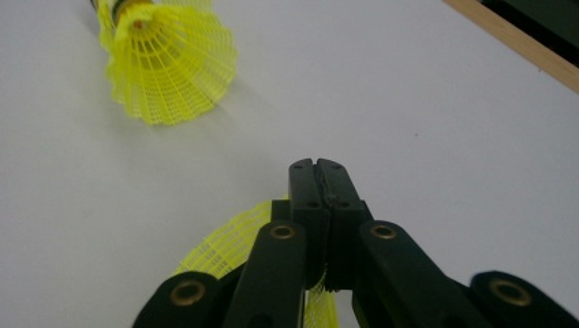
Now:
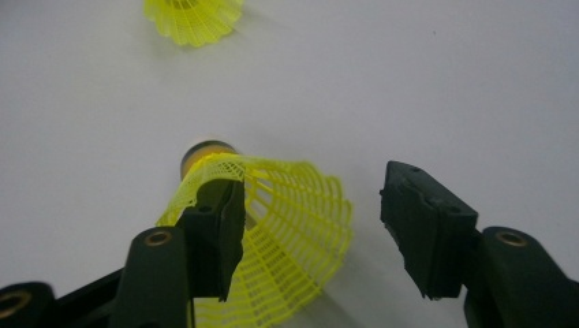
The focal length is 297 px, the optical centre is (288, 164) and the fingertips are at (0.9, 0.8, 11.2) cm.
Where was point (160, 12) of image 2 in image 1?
[127, 82]
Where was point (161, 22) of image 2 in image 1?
[129, 96]
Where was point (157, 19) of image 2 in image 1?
[125, 94]
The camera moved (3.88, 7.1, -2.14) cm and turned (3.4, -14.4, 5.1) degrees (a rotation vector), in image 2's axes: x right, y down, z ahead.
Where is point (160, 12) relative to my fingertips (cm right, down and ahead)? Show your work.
In image 1: (127, 82)
Lens distortion: small
With the camera's turn undone = (127, 82) rotated by (-3.4, 14.4, -5.1) degrees = (210, 117)
Shift in y = 117 - 12 = 105 px
Pixels from centre = 117 - 164 = -47 px
Depth = (focal length * move down - pixels from centre * move ahead) / shift = (297 * 7.1 - (-47) * (-2.14)) / 105 = (2108.7 - 100.58) / 105 = 2008.12 / 105 = 19.1 cm
Right of the camera = (x - centre x) * depth / focal length = (160 - 288) * 19.1 / 297 = -8.2 cm
Down from the camera = (y - centre y) * depth / focal length = (12 - 164) * 19.1 / 297 = -9.8 cm
From the fingertips = (right, down, depth) - fingertips = (-8.2, -9.8, 19.1) - (0.9, 0.8, 11.2) = (-9.1, -10.6, 7.9) cm
Is that point where the fingertips would close? no
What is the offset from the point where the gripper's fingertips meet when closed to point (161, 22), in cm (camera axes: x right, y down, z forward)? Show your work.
In image 1: (129, 96)
Lens distortion: small
With the camera's turn undone = (129, 96) rotated by (-3.4, 14.4, -5.1) degrees = (212, 130)
Shift in y = 130 - 22 = 108 px
Pixels from centre = 130 - 164 = -34 px
Depth = (focal length * move down - pixels from centre * move ahead) / shift = (297 * 7.1 - (-34) * (-2.14)) / 108 = (2108.7 - 72.76) / 108 = 2035.94 / 108 = 18.9 cm
Right of the camera = (x - centre x) * depth / focal length = (161 - 288) * 18.9 / 297 = -8.1 cm
Down from the camera = (y - centre y) * depth / focal length = (22 - 164) * 18.9 / 297 = -9.0 cm
From the fingertips = (right, down, depth) - fingertips = (-8.1, -9.0, 18.9) - (0.9, 0.8, 11.2) = (-9.0, -9.8, 7.7) cm
Is that point where the fingertips would close? no
